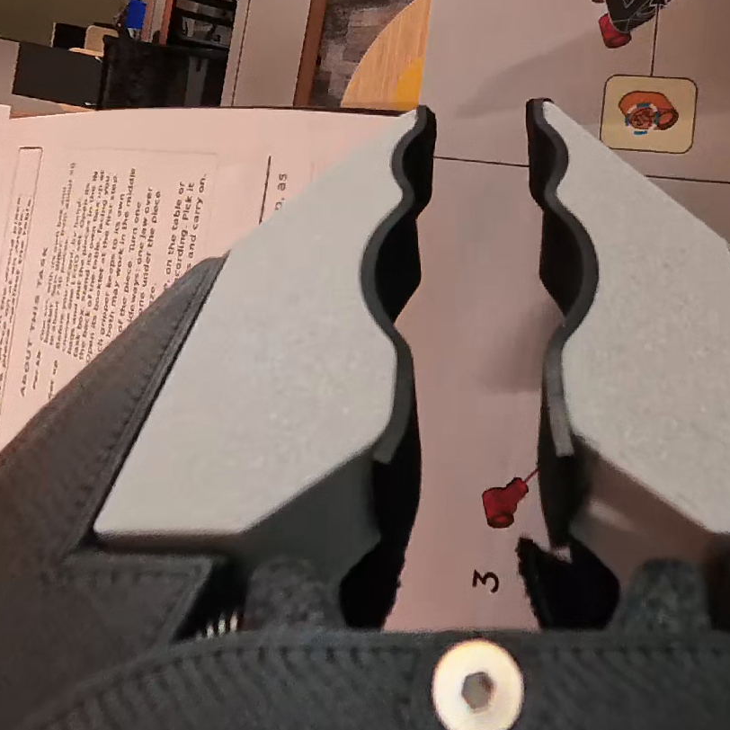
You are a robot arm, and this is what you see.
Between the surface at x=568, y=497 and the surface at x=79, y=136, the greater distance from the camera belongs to the surface at x=79, y=136.
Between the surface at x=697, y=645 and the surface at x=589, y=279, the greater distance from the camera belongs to the surface at x=589, y=279.
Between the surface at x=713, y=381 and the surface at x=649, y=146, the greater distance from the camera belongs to the surface at x=649, y=146.
